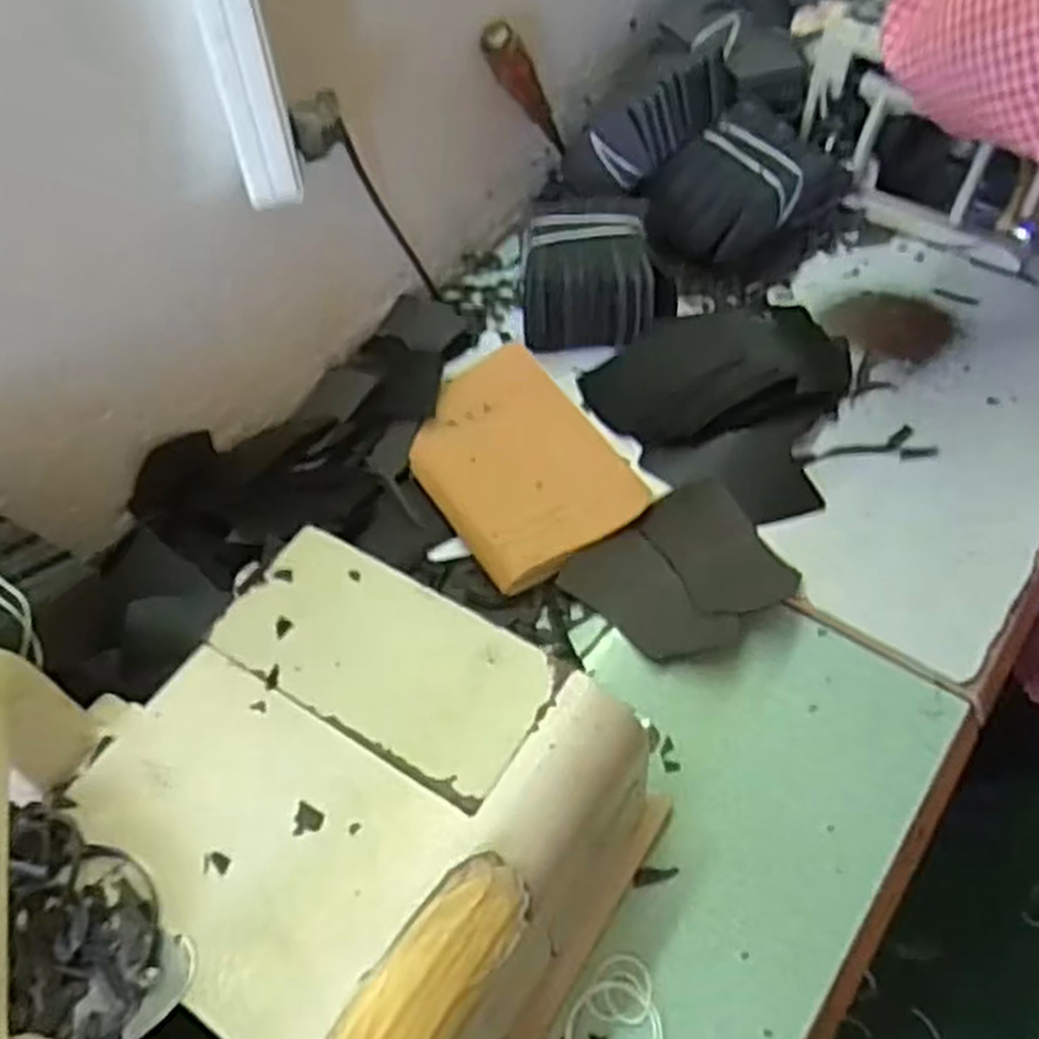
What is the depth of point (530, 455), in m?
0.706
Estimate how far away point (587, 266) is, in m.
0.775
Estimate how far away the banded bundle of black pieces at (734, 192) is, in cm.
85.5
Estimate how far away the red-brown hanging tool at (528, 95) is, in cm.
83.8
